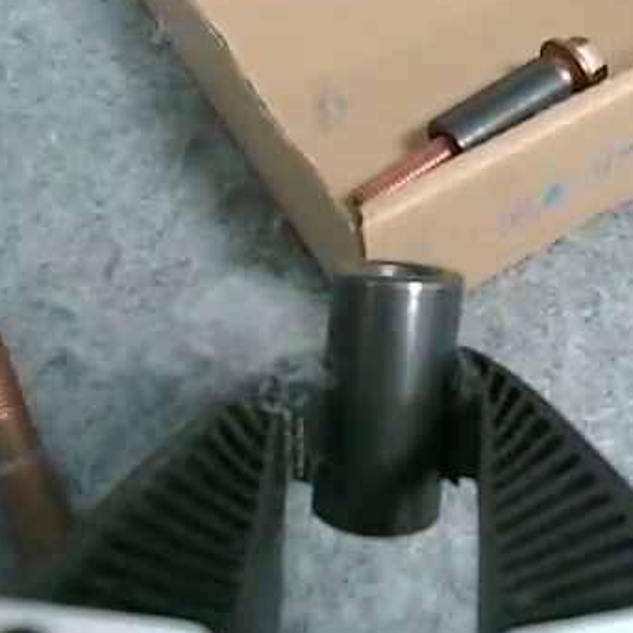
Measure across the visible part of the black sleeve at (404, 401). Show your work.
Physical size ≈ 1.9 cm
Edge pixels: (322, 391), (451, 407)
Size in the image = √((451 - 322)² + (407 - 391)²) = 130 px
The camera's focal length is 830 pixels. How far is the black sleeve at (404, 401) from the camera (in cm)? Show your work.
Distance = focal length × physical size / size in the image = 830 × 1.9 / 130 = 12.1 cm
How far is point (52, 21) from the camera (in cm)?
24.8
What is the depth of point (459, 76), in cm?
23.4
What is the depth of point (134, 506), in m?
0.09
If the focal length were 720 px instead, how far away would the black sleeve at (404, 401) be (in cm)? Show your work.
Distance = focal length × physical size / size in the image = 720 × 1.9 / 130 = 10.5 cm
